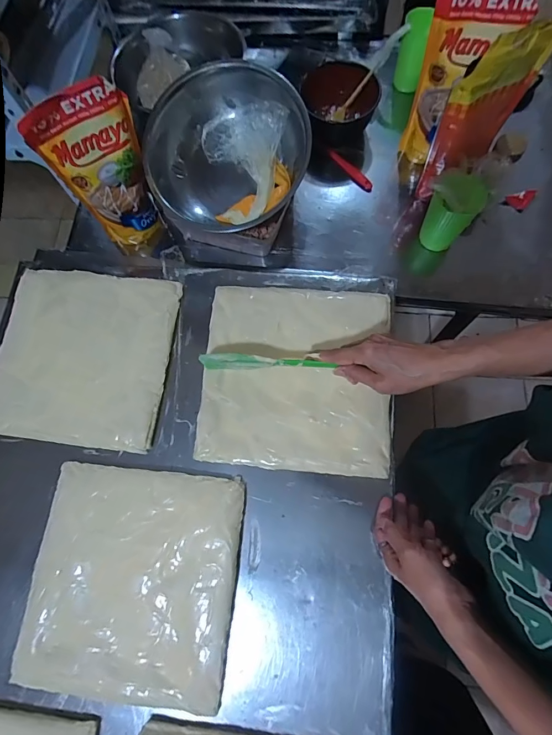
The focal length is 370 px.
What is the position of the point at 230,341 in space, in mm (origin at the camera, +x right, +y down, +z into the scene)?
(-63, -36, 527)

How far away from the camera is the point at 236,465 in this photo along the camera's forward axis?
0.50 meters

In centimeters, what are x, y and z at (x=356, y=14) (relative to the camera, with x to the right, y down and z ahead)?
(16.4, -72.3, 76.6)

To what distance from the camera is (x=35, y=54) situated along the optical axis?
76.7cm

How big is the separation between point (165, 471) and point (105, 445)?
9.2 cm

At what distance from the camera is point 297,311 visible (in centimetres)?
53.4

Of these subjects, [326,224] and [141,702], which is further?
[326,224]

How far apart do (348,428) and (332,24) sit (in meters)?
0.86

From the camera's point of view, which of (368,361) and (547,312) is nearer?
(368,361)

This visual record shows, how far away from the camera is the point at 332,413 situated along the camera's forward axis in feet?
1.62

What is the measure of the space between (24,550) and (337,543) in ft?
1.35

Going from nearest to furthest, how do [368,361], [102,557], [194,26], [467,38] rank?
1. [368,361]
2. [102,557]
3. [467,38]
4. [194,26]

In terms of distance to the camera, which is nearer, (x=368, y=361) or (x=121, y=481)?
(x=368, y=361)

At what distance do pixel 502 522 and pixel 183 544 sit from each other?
0.35m

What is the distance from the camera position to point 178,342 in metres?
0.55

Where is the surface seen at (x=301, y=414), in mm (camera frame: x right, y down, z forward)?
(33, 63, 497)

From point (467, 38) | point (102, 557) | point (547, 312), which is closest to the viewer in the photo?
point (102, 557)

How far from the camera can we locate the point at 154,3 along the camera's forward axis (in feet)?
2.65

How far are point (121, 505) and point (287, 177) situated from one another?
1.835 feet

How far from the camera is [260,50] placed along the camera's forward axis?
0.82 meters

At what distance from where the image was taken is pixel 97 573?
458 millimetres

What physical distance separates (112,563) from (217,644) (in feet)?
0.51

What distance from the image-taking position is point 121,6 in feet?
2.69
